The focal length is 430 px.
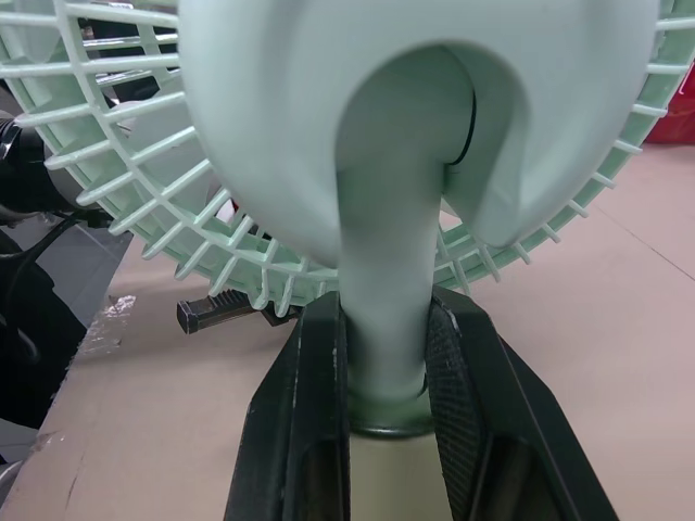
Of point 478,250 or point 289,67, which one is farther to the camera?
point 478,250

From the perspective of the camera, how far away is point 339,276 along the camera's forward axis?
7.8cm

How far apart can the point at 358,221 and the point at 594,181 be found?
0.208 ft

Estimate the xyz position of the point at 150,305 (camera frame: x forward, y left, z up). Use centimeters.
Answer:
(29.4, 13.6, -3.1)

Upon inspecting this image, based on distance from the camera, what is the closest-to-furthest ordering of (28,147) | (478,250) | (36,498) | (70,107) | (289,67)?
1. (289,67)
2. (70,107)
3. (478,250)
4. (36,498)
5. (28,147)

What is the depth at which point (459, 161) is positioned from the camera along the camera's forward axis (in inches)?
2.47

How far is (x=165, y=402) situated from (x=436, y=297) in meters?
0.196

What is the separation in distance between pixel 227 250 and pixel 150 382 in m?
0.183

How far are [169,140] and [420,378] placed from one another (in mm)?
69

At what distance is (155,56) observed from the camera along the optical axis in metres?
0.076

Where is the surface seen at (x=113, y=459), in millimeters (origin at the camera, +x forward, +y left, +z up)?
(201, 111, -94)

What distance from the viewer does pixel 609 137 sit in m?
0.058

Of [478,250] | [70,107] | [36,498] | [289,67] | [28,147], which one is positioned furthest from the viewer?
[28,147]

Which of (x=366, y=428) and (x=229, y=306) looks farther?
(x=229, y=306)

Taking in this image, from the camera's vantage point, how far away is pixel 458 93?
5.7 cm

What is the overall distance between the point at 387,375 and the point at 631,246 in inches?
11.35

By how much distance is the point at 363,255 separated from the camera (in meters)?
0.071

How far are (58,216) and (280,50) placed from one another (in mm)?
324

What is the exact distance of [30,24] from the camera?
0.234 feet

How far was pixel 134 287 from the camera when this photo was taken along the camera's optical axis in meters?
0.313

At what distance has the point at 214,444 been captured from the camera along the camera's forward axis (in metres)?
0.202

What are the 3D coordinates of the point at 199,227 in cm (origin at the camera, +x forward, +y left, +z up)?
(8.7, 3.0, 0.7)

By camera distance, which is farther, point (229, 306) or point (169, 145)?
point (229, 306)
